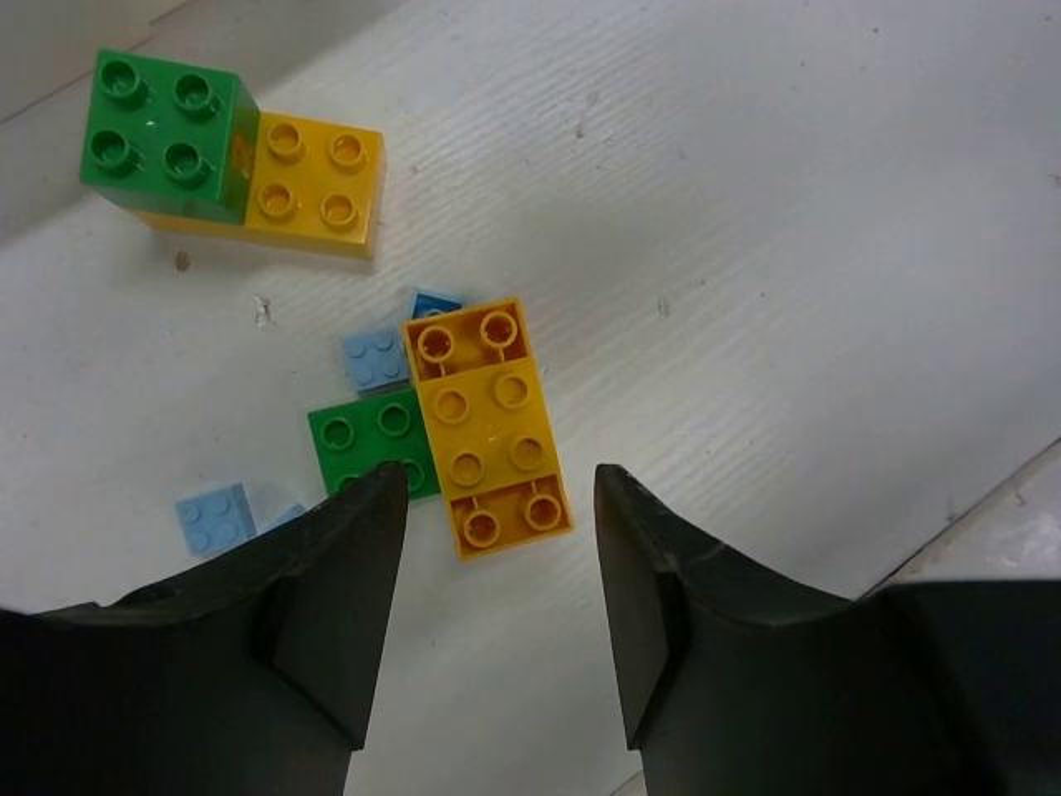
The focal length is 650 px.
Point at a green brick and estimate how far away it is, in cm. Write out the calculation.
Position in the image: (171, 133)
Edges: (159, 212), (181, 64)
Apparent size = √((181 - 159)² + (212 - 64)²) = 150 px
Actual size ≈ 3.5 cm
Distance = focal length · actual size / apparent size = 650 · 3.5 / 150 = 15.2 cm
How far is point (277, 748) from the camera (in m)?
0.08
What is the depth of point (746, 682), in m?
0.05
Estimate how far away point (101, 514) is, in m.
0.18
